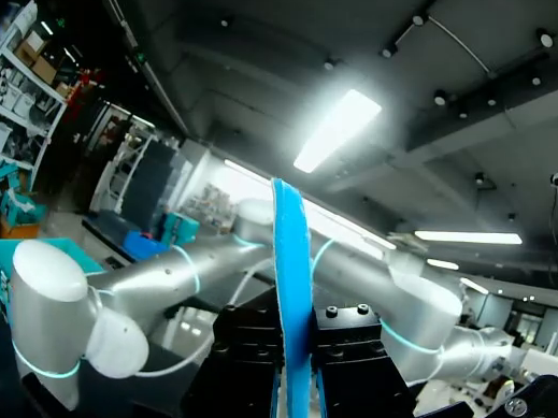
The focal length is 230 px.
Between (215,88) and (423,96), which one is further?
(215,88)

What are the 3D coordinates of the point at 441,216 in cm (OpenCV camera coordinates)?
(299.3, 15.2, 343.8)

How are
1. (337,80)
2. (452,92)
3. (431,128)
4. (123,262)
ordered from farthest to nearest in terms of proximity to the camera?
(337,80), (431,128), (452,92), (123,262)

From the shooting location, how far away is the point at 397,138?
2.499 m

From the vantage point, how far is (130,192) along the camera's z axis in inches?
67.75

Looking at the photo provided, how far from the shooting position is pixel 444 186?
253.9 cm

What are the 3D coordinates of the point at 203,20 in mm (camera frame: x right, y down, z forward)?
(-1053, -2444, 2093)

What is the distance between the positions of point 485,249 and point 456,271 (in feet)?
6.072

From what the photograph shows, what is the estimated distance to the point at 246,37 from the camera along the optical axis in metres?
2.189

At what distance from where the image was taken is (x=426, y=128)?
2.031 metres

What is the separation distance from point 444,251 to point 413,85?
4504 millimetres

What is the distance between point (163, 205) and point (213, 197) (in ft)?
10.350

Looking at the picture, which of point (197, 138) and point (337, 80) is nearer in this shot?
point (337, 80)

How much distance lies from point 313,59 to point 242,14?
1013mm

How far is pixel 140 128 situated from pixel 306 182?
397.4 cm

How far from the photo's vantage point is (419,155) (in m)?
2.183

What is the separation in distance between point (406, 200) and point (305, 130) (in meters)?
2.232

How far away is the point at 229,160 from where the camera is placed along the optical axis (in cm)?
512.2

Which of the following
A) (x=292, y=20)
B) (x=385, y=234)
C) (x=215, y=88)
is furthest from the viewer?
(x=385, y=234)

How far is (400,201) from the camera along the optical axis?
12.830 ft

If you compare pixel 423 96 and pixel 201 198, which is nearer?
pixel 423 96

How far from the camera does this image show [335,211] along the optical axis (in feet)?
15.672

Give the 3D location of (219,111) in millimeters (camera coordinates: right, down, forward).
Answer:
(-1250, -2007, 4291)
